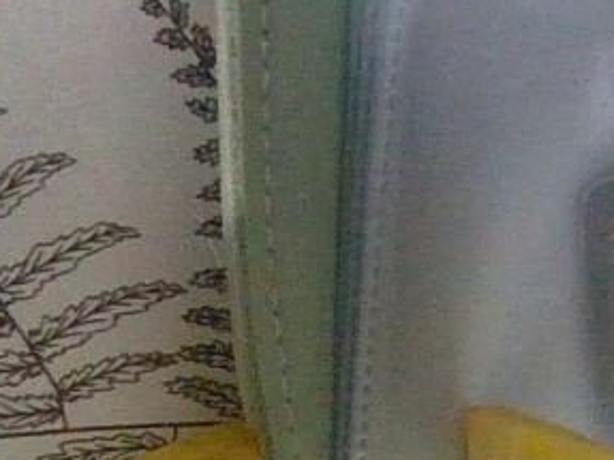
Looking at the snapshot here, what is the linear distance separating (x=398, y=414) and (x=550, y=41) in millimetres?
43

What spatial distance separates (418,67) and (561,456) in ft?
0.131

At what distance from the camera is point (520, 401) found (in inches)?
3.79

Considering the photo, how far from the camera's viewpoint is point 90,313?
8.8 centimetres

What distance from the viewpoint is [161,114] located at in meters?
0.085

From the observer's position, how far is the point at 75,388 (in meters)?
0.090

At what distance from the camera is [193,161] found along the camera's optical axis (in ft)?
0.286

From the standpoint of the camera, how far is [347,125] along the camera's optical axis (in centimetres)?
8.7

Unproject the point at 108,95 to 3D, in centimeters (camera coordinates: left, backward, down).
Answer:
(2.0, -8.3, -1.3)

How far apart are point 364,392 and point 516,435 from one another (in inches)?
0.65

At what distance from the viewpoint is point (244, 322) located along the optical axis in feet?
0.292

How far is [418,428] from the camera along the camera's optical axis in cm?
9.4

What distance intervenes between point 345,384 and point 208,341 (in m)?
0.016

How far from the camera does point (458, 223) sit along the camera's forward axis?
0.089 m

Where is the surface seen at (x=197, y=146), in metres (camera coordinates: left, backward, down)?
(0.011, -0.087, -0.009)

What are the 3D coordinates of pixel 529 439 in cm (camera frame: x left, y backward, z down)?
(-2.2, -8.3, 2.1)

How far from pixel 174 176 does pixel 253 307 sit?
0.016 meters
